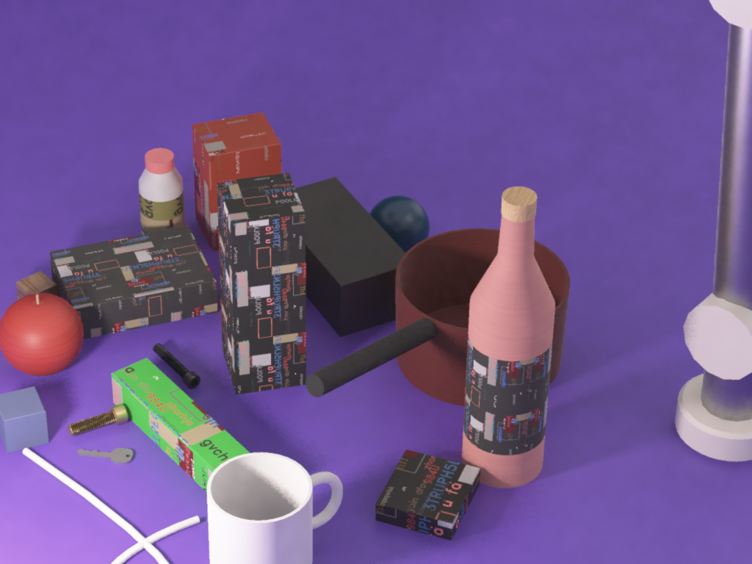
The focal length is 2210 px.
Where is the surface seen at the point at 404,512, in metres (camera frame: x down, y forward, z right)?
(0.207, 1.985, 0.025)

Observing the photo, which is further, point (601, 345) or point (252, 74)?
point (252, 74)

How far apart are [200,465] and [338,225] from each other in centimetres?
35.5

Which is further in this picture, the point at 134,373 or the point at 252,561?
the point at 134,373

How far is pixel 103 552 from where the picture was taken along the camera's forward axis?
1966mm

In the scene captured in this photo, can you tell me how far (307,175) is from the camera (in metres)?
2.457

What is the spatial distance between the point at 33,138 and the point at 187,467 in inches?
24.04

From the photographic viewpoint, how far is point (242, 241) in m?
2.040

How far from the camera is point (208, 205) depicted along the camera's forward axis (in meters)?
2.310

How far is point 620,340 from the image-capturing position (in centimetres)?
222.5

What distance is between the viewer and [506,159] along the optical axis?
8.165 feet

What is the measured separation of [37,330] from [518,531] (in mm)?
502

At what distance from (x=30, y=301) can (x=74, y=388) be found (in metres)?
0.095

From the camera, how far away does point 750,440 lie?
206.0cm

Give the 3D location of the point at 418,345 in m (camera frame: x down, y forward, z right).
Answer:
(0.060, 2.077, 0.040)

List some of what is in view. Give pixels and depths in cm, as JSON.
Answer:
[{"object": "box", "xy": [427, 494], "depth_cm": 200.2}]

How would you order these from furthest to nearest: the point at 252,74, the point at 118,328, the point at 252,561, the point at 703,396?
the point at 252,74
the point at 118,328
the point at 703,396
the point at 252,561

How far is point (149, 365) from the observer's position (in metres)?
2.121
